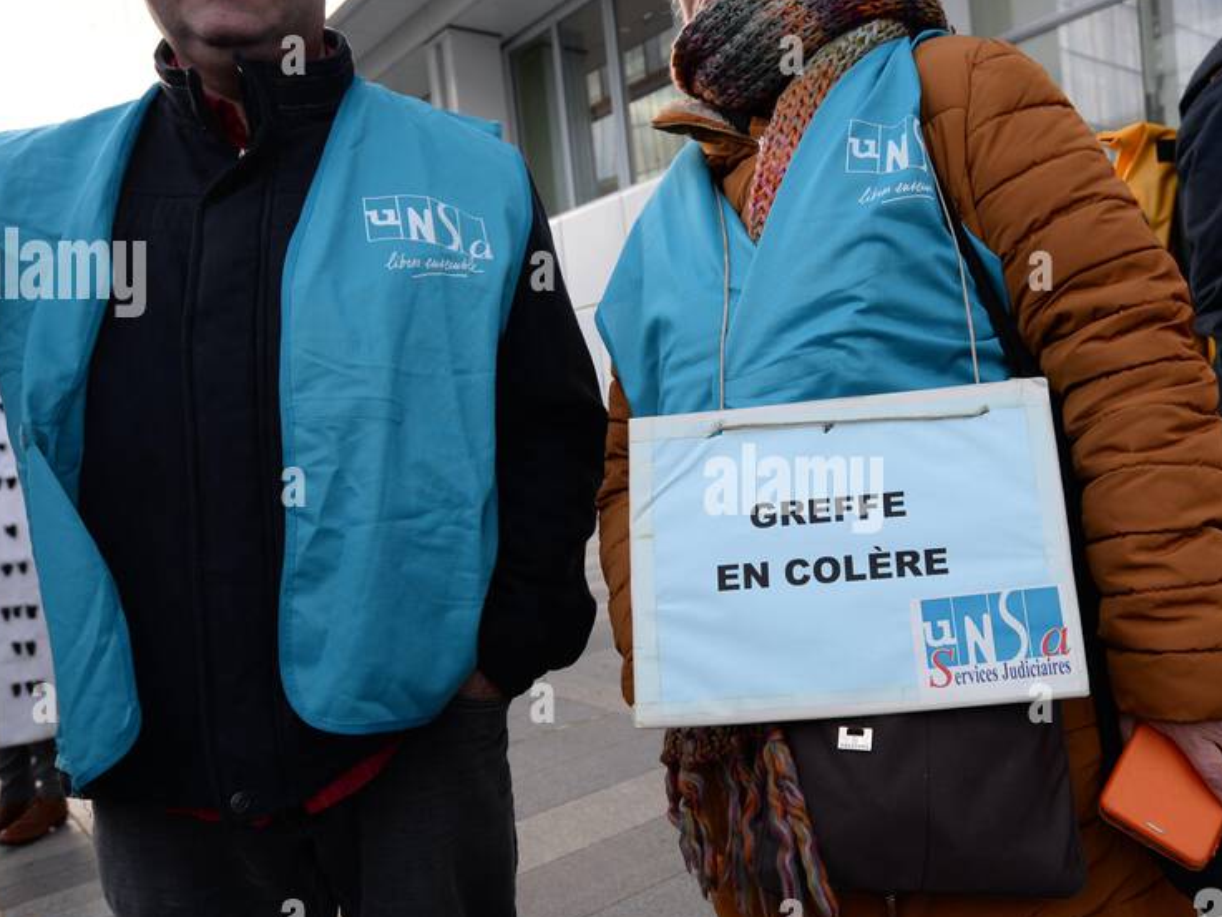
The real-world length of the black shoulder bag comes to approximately 0.542 m.
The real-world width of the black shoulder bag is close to 0.250 m.
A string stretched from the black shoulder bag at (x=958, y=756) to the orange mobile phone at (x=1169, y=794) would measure 0.176 m.
